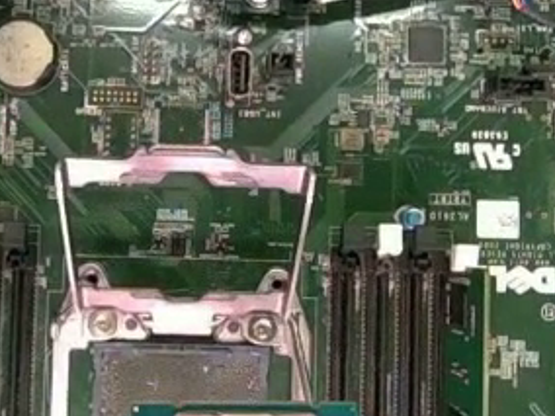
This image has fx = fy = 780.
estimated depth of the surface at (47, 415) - 22.3 centimetres.
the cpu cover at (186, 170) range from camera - 23.2 centimetres.
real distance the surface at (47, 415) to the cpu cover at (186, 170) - 8.3 centimetres.
